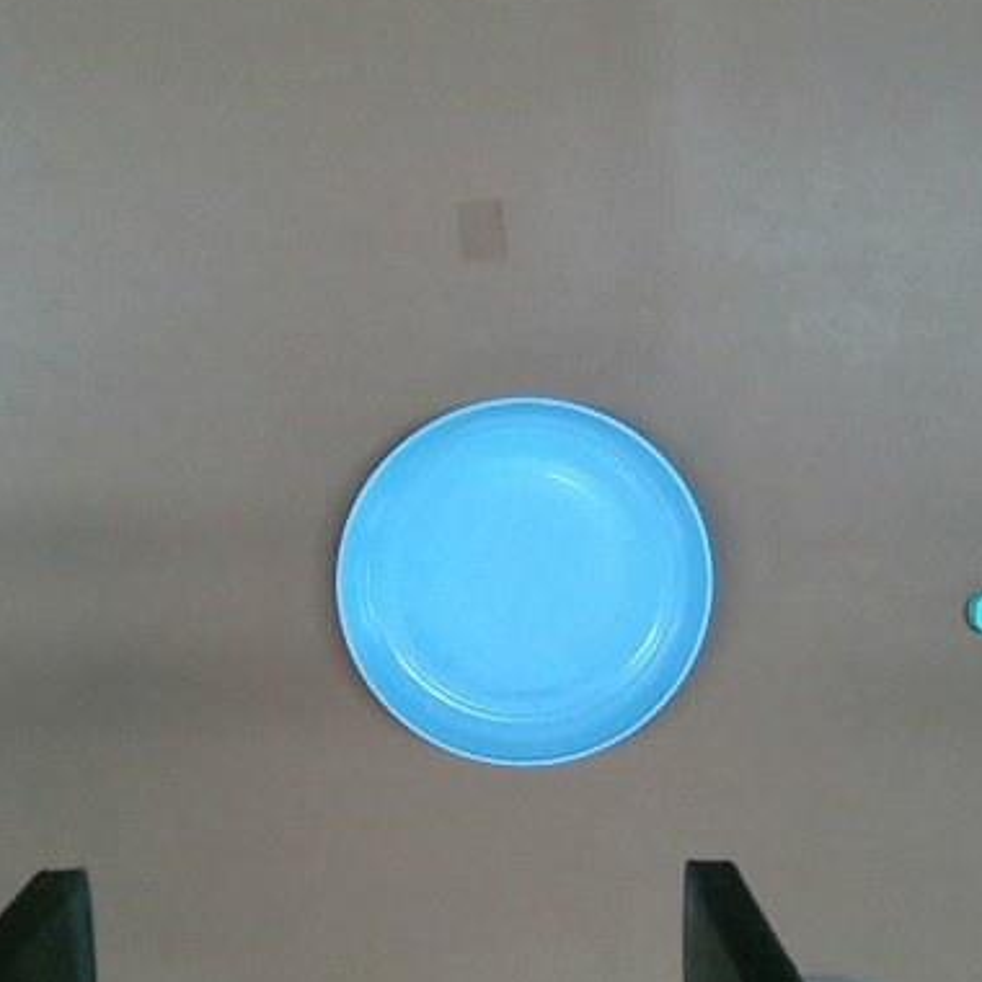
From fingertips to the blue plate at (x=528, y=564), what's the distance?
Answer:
15.2 inches
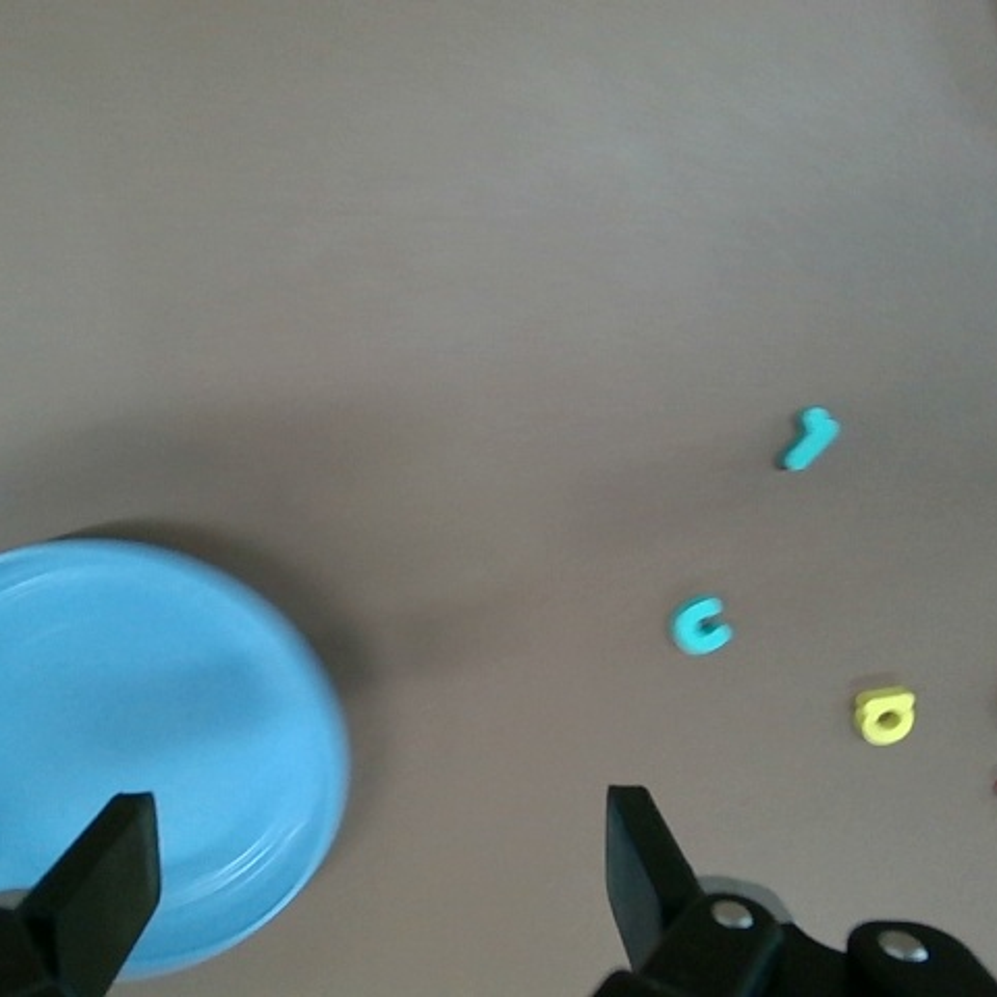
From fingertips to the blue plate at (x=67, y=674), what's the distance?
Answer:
8.9 inches
